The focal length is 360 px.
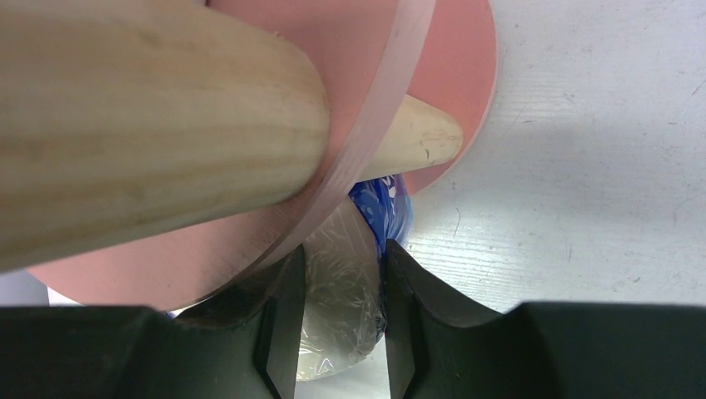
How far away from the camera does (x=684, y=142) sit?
7.31 inches

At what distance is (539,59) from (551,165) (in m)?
0.062

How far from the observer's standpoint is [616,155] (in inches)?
7.83

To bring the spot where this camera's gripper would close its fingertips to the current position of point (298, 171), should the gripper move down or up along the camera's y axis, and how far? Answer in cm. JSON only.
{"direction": "up", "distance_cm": 2.4}

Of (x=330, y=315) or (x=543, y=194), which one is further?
(x=543, y=194)

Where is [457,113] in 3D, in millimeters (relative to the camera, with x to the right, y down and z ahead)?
(64, -51, 216)

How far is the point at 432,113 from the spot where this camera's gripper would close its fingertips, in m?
0.077

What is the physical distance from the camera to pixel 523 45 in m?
0.210

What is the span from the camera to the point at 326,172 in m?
0.078

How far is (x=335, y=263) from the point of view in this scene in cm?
12.9

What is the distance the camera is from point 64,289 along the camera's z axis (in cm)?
9.7

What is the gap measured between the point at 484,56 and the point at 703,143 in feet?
0.389

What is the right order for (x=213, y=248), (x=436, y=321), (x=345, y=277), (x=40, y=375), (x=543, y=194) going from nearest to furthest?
(x=40, y=375) < (x=436, y=321) < (x=213, y=248) < (x=345, y=277) < (x=543, y=194)

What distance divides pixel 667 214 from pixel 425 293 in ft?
0.616

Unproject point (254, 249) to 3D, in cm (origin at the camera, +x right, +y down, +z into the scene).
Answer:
(-2.3, 1.2, 8.5)

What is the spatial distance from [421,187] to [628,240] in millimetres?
120

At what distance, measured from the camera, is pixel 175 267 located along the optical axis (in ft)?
0.293

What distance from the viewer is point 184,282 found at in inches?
3.51

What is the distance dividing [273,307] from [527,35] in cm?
21.3

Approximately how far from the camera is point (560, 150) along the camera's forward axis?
210mm

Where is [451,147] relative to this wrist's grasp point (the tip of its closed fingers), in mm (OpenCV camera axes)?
(57, -46, 42)

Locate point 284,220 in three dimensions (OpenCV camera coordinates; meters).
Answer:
(-0.015, 0.005, 0.082)

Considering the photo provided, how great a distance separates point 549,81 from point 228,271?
0.207 meters

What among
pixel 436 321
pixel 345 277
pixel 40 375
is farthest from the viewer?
pixel 345 277

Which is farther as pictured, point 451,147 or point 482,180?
point 482,180

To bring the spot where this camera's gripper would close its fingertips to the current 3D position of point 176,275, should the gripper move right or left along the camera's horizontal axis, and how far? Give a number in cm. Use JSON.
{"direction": "left", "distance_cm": 4.0}

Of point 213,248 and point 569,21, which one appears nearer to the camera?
point 213,248
